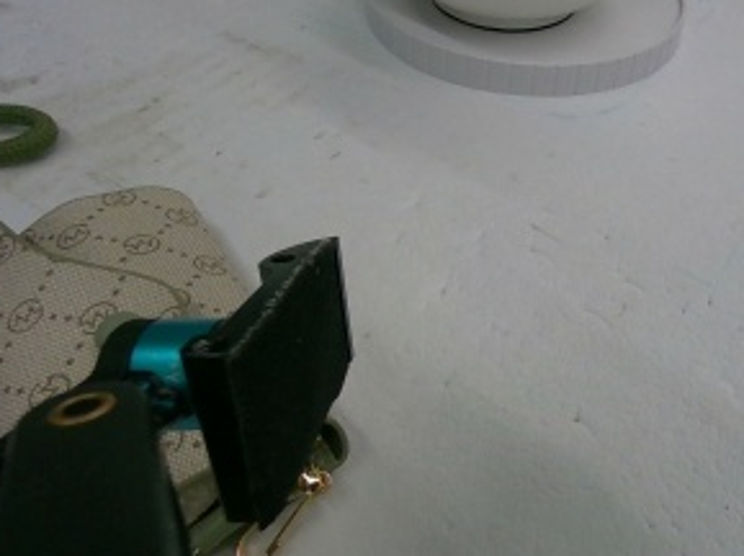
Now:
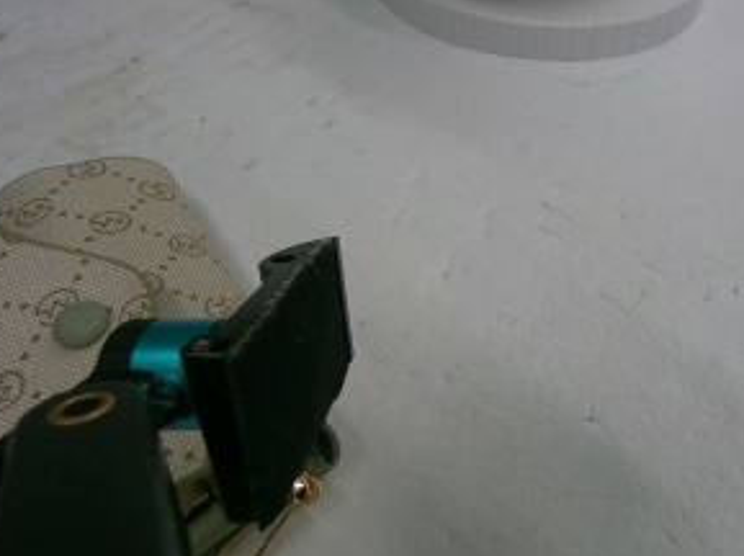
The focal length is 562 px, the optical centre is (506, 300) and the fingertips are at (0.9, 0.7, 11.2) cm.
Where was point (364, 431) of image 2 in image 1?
[369, 431]
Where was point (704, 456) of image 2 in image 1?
[681, 452]
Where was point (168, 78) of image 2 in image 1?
[186, 116]
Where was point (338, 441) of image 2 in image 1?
[347, 439]
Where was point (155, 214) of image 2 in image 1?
[180, 238]
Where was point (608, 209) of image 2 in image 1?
[593, 230]
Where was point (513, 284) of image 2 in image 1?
[505, 299]
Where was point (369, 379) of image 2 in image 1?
[374, 385]
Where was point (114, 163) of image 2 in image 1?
[143, 192]
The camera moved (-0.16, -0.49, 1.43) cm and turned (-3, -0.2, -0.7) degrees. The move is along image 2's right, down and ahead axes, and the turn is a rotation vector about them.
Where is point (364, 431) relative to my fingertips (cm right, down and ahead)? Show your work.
In image 1: (369, 431)
Lens distortion: small
With the camera's turn undone = (369, 431) rotated by (3, 0.2, 0.7) degrees = (371, 399)
Parallax in y = 399 − 431 = -32 px
Pixels from centre = 399 − 300 = 99 px
Depth = (focal length × move down − pixels from centre × move ahead) ÷ parallax = (562 × (-0.49) − 99 × 1.43) ÷ (-32) = (-275.38 − 141.57) ÷ (-32) = -416.95 ÷ (-32) = 13.0 cm
Right of the camera = (x − centre x) × depth ÷ focal length = (364 − 506) × 13.0 ÷ 562 = -3.3 cm
Down from the camera = (y − centre y) × depth ÷ focal length = (431 − 300) × 13.0 ÷ 562 = 3.0 cm
From the fingertips = (right, down, depth) − fingertips = (-3.3, 3.0, 13.0) − (0.9, 0.7, 11.2) = (-4.2, 2.3, 1.8) cm
Between the fingers? no
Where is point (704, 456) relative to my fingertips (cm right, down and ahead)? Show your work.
In image 1: (681, 452)
Lens distortion: small
With the camera's turn undone = (681, 452) rotated by (3, 0.2, 0.7) degrees = (679, 423)
Parallax in y = 423 − 456 = -33 px
Pixels from centre = 423 − 300 = 123 px
Depth = (focal length × move down − pixels from centre × move ahead) ÷ parallax = (562 × (-0.49) − 123 × 1.43) ÷ (-33) = (-275.38 − 175.89) ÷ (-33) = -451.27 ÷ (-33) = 13.7 cm
Right of the camera = (x − centre x) × depth ÷ focal length = (704 − 506) × 13.7 ÷ 562 = 4.8 cm
Down from the camera = (y − centre y) × depth ÷ focal length = (456 − 300) × 13.7 ÷ 562 = 3.8 cm
From the fingertips = (right, down, depth) − fingertips = (4.8, 3.8, 13.7) − (0.9, 0.7, 11.2) = (3.9, 3.1, 2.5) cm
Between the fingers? no
